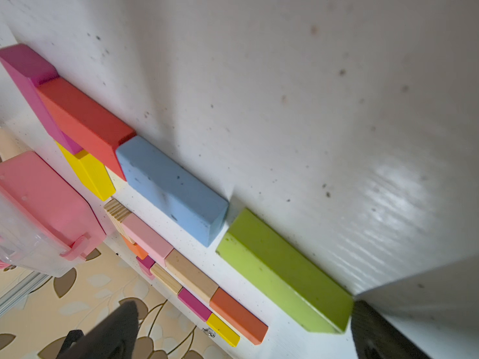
The side of the gripper that the blue block at pixel (157, 177) is on is the left.
The side of the gripper that the magenta block at pixel (29, 70) is on is the left.
The side of the gripper that the green block at pixel (274, 266) is on is the right.
The side of the gripper that the yellow block at pixel (220, 327) is on is the left.
